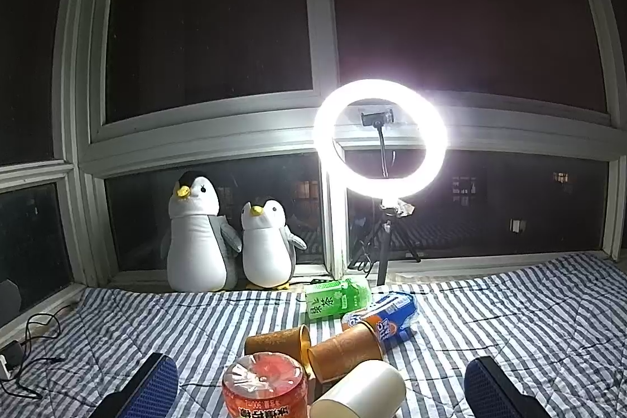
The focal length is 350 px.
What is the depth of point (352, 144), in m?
0.78
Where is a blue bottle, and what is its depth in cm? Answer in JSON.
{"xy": [389, 314], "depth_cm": 53.7}
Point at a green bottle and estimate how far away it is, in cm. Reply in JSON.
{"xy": [336, 297], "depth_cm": 64.4}
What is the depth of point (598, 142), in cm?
73.1
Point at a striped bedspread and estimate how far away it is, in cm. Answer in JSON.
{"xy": [513, 350], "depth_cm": 48.0}
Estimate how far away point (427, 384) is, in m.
0.44
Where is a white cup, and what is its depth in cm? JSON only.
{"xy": [358, 407], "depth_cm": 31.8}
